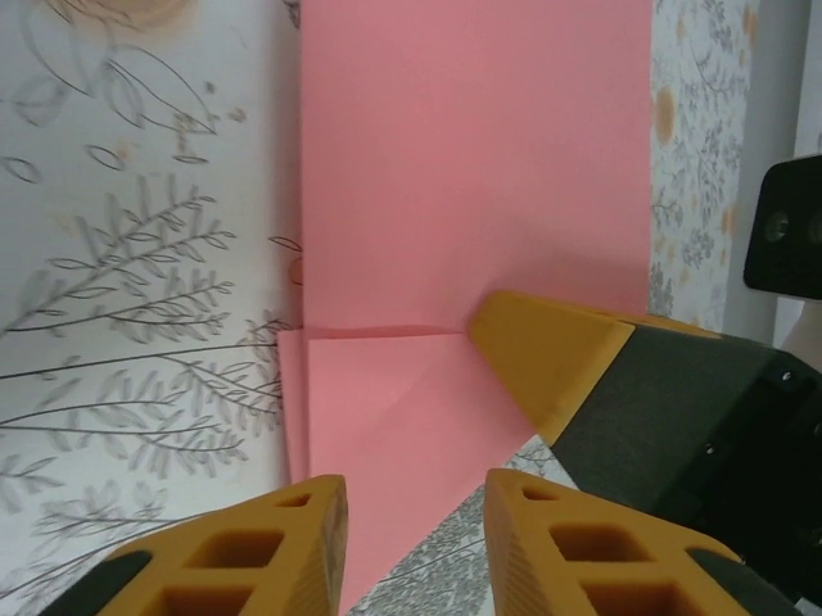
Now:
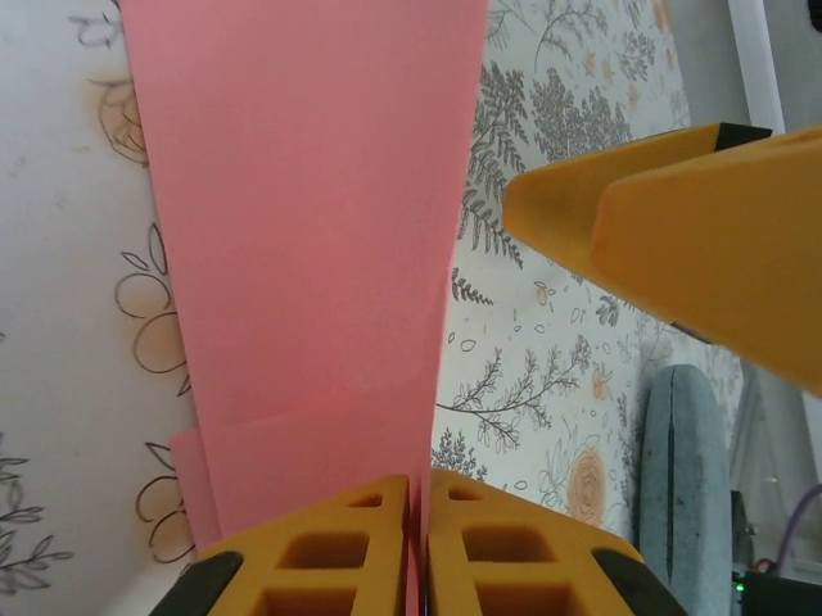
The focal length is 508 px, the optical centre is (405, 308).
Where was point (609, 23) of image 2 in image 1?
[684, 219]
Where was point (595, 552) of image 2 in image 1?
on the gripper
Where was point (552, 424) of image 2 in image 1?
hidden
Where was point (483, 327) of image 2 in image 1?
hidden
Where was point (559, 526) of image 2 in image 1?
on the gripper
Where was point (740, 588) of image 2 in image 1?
out of view
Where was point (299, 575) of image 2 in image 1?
on the gripper
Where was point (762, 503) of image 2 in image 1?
out of view
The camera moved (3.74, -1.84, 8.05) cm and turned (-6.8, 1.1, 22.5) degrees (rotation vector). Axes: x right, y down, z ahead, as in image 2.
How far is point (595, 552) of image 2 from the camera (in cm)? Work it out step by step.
Match in image 1: it moves with the camera, so can't triangulate
Depth by eye ≈ 6.2 cm
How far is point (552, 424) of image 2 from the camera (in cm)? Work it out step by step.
Match in image 1: hidden, so can't triangulate
Depth by eye ≈ 21.0 cm
